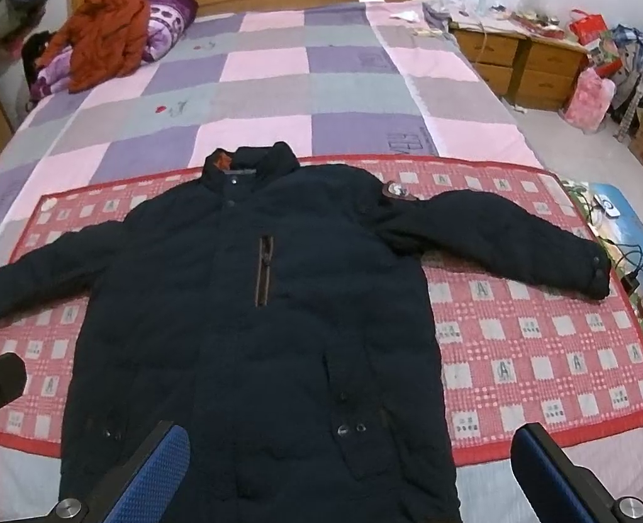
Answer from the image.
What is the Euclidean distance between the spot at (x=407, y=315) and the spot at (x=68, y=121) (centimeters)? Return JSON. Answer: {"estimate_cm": 147.2}
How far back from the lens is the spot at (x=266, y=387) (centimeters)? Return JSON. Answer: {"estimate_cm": 53.6}
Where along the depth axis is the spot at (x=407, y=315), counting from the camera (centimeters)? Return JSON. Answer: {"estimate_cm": 60.3}
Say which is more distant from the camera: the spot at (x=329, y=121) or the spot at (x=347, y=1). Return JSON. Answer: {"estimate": "spot at (x=347, y=1)"}
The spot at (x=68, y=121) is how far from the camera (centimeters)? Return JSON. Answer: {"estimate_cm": 123.2}
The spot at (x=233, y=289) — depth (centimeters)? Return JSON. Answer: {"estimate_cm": 65.7}
